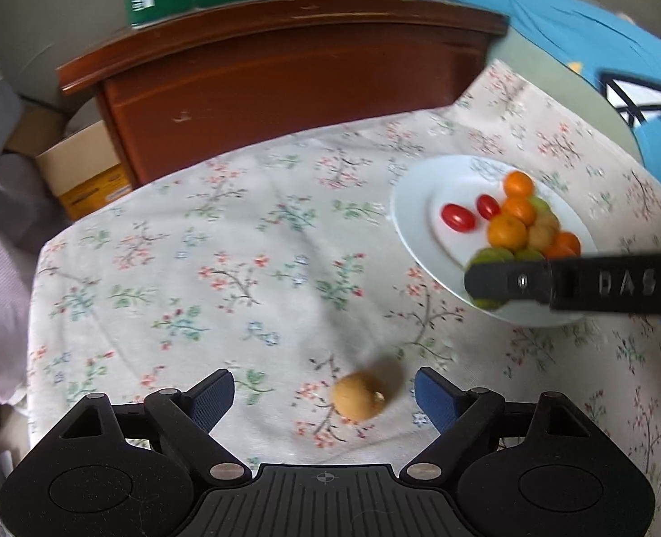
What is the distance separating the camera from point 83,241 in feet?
0.880

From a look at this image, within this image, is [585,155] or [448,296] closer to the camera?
[448,296]

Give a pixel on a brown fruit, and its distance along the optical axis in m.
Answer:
(358, 401), 0.165 m

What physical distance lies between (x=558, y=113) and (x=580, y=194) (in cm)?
9.7

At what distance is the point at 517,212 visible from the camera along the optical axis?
25.1 cm

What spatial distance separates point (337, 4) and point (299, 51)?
0.061 metres

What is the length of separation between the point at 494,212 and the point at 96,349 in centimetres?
34.2

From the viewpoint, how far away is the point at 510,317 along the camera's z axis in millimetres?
202

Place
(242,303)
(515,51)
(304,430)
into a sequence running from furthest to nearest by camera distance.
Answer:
(515,51) → (242,303) → (304,430)

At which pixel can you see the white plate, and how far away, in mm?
(425, 193), 291 mm

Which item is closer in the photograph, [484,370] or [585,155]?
[484,370]

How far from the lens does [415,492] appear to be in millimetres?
51

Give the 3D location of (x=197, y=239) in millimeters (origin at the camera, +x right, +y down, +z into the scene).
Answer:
(-112, -26, 270)

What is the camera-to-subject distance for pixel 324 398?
0.186 meters

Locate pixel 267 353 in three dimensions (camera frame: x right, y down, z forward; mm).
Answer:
(-40, 53, 205)

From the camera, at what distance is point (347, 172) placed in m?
0.319

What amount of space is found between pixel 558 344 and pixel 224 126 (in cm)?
35.1

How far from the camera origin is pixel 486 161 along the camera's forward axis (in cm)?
32.3

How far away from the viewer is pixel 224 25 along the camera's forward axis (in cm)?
21.4
